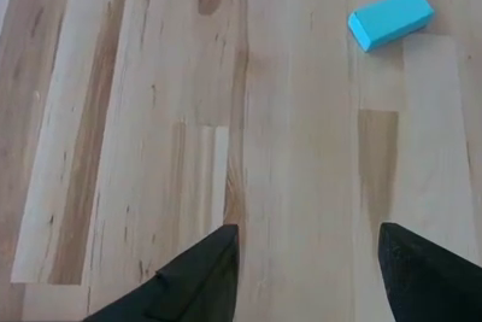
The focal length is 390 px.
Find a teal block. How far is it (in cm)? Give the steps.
Pixel: (394, 16)
Endpoints: (353, 34), (427, 2)
Apparent span = √((427 − 353)² + (34 − 2)²) = 81 px
Physical span ≈ 6.5 cm
Depth = focal length × physical span / apparent span = 390 × 6.5 / 81 = 31.3 cm
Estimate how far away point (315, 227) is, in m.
0.269
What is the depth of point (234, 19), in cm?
30.9
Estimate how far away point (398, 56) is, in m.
0.310
